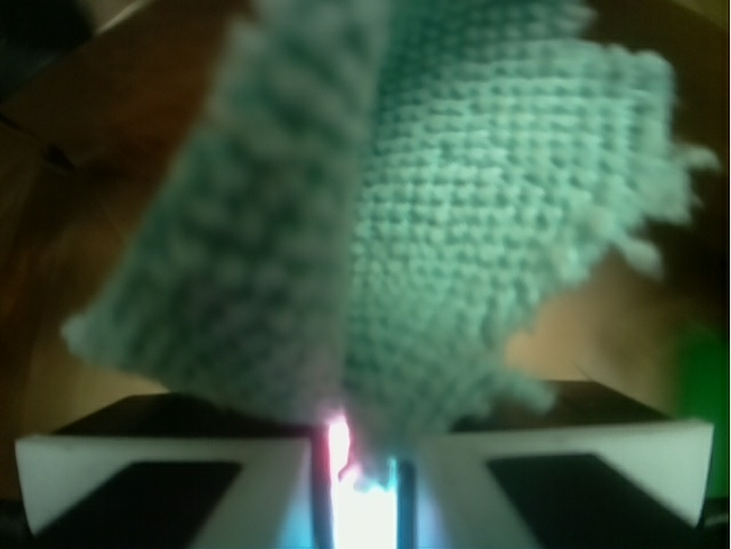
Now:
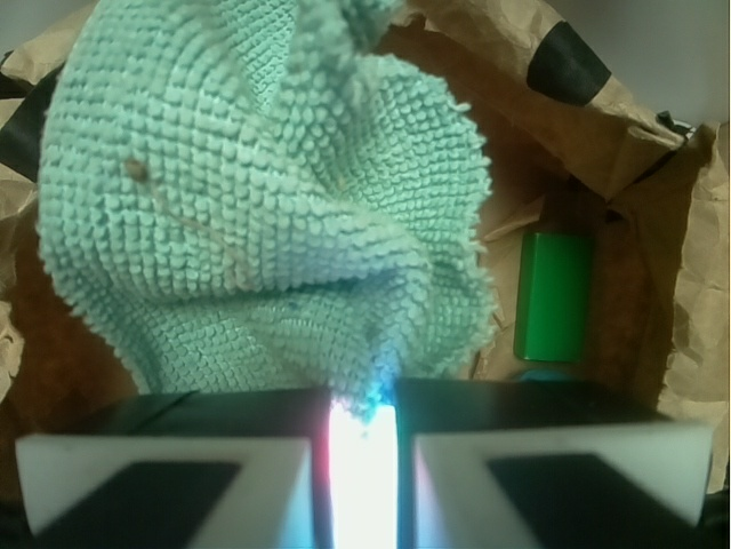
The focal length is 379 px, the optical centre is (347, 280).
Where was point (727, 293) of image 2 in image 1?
out of view
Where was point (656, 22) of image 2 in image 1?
out of view
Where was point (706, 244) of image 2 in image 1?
out of view
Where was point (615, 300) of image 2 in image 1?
out of view
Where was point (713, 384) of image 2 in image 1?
out of view
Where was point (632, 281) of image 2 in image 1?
out of view
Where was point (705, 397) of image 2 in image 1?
out of view
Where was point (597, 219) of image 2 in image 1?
out of view
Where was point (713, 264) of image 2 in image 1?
out of view
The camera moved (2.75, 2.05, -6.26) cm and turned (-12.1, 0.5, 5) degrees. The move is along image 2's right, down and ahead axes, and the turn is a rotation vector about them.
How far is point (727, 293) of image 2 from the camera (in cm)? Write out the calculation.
In image 1: out of view, so can't triangulate
Depth ≈ 8.4 cm
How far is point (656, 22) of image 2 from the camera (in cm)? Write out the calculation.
In image 1: out of view, so can't triangulate
Depth ≈ 18.8 cm
